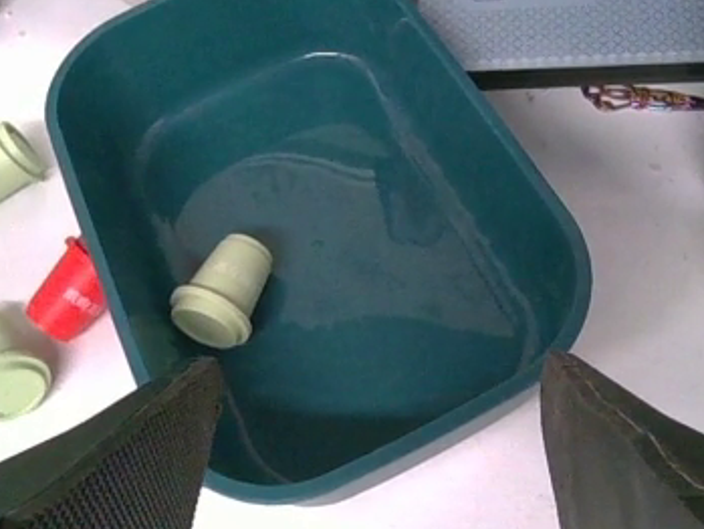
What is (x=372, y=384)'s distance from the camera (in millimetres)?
329

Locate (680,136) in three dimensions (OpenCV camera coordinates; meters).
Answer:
(0.154, -0.060, 0.366)

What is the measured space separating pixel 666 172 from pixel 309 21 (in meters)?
0.189

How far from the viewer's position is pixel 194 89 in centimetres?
41.0

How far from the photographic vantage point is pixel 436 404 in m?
0.320

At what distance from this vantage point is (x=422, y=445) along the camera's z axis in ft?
0.826

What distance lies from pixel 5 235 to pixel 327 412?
0.195 meters

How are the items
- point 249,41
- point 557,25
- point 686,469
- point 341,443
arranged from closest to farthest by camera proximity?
point 686,469 < point 341,443 < point 557,25 < point 249,41

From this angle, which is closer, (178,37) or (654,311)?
(654,311)

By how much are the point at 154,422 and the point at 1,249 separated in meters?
0.320

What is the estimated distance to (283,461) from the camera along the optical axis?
0.320m

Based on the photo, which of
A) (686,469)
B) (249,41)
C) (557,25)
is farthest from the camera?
(249,41)

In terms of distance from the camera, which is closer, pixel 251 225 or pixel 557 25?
pixel 557 25

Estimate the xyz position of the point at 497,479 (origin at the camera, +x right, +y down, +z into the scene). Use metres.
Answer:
(0.057, 0.084, 0.305)

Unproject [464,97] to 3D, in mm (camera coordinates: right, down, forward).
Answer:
(45, -66, 317)

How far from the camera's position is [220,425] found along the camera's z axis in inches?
12.72

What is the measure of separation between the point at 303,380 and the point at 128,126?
160 mm

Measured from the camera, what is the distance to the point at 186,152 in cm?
40.3

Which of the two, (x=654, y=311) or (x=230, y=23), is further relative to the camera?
(x=230, y=23)

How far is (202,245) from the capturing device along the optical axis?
0.376 meters

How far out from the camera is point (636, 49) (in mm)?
333

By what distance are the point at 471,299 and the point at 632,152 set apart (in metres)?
0.108

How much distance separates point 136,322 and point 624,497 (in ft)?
0.754
